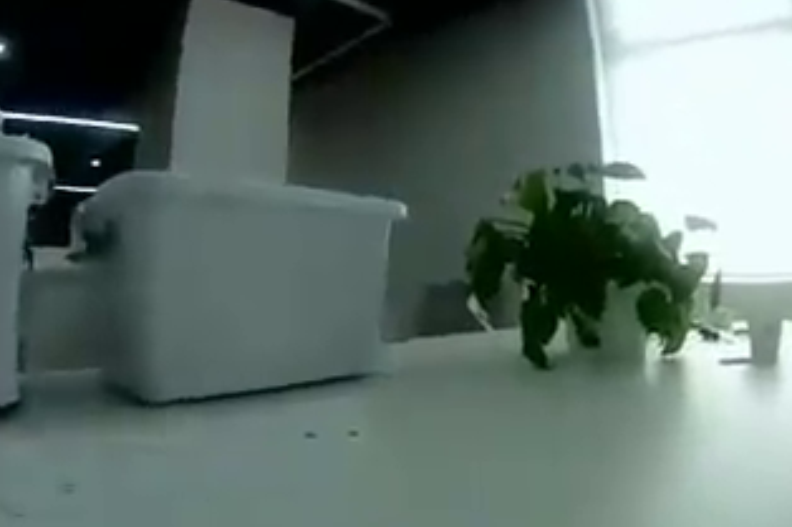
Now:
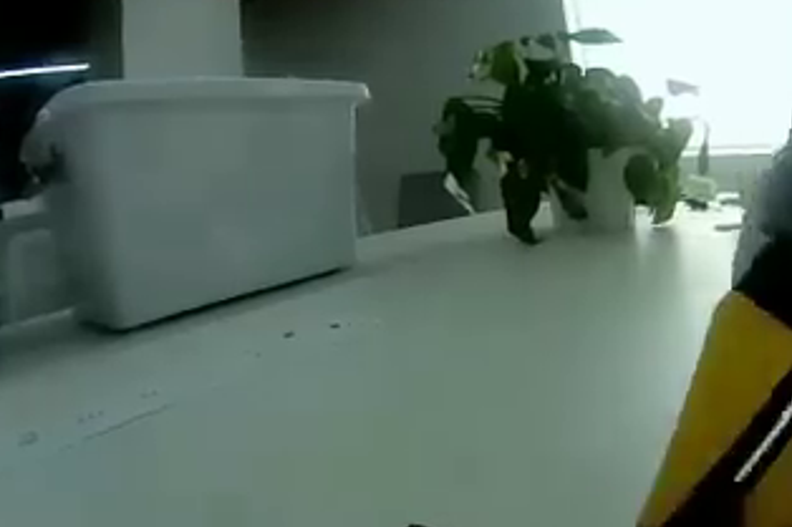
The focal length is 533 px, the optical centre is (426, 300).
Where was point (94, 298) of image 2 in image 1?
[128, 366]
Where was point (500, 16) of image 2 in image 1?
[539, 132]
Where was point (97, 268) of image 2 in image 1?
[136, 340]
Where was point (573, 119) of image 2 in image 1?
[595, 251]
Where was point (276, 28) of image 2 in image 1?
[323, 121]
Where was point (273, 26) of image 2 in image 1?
[321, 119]
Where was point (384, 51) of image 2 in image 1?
[426, 156]
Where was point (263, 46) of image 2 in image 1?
[310, 138]
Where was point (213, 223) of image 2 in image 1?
[249, 316]
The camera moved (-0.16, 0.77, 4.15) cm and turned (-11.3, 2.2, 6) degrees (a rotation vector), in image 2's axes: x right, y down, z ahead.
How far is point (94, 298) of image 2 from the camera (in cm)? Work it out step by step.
Match in image 1: (128, 366)
Lens distortion: too large to triangulate
Estimated depth ≈ 47.6 cm
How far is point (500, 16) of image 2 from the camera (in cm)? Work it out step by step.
Match in image 1: (539, 132)
Lens distortion: too large to triangulate
Estimated depth ≈ 241.6 cm
